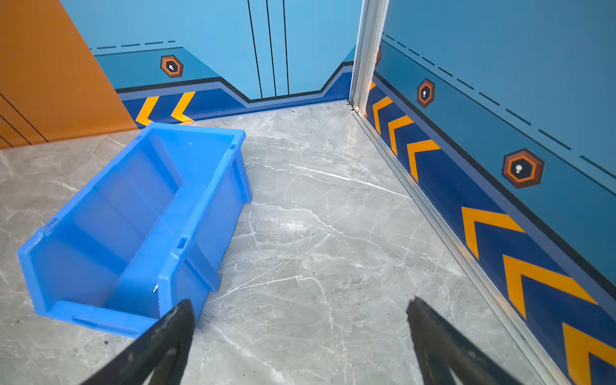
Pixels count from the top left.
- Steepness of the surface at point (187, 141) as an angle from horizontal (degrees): 86
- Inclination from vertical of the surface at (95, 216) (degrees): 1
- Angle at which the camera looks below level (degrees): 49
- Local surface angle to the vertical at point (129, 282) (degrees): 88
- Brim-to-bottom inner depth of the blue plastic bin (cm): 11
